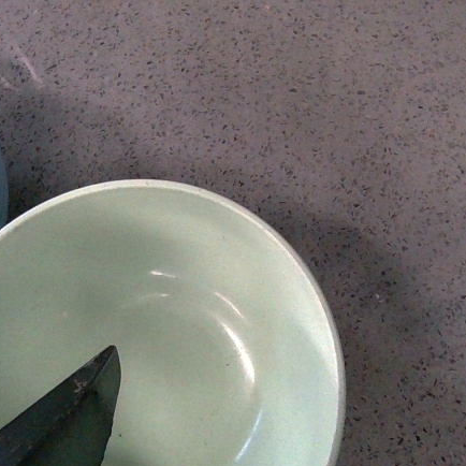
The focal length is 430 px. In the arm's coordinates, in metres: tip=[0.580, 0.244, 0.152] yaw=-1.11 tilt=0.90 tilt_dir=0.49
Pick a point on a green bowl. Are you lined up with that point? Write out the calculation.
Green bowl: at (158, 268)
Where the gripper would land if it went straight down: (275, 388)
Offset right in the picture ≈ -0.048 m
Offset up in the picture ≈ 0.046 m
Picture right, in the arm's axes = (cos(yaw), sin(yaw)) = (cos(-1.11), sin(-1.11)) = (0.445, -0.896)
Picture up, in the arm's axes = (-sin(yaw), cos(yaw)) = (0.896, 0.445)
Move = offset right × picture right + offset up × picture up = -0.048 × (0.445, -0.896) + 0.046 × (0.896, 0.445) = (0.020, 0.063) m
New position = tip + move = (0.580, 0.244) + (0.020, 0.063) = (0.600, 0.307) m
Distance to move = √(0.020² + 0.063²) = 0.066 m
Lined up (within 0.02 m)? 0.066 ≥ 0.02, so no
